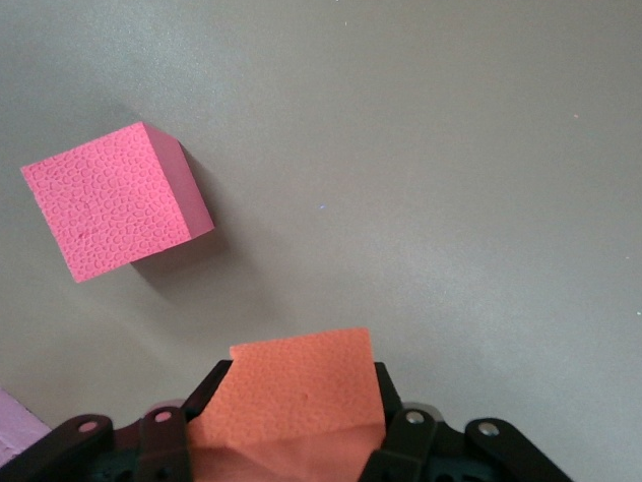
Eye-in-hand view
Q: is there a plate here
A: nope
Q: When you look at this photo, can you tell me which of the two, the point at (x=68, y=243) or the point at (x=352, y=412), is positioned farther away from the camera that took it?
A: Of the point at (x=68, y=243) and the point at (x=352, y=412), the one farther from the camera is the point at (x=68, y=243).
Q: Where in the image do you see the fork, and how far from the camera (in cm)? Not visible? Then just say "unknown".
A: unknown
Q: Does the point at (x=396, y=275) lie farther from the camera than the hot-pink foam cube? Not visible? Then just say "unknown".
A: yep
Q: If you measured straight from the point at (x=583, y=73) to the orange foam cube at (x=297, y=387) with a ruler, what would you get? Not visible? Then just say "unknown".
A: The point at (x=583, y=73) and the orange foam cube at (x=297, y=387) are 27.7 cm apart.
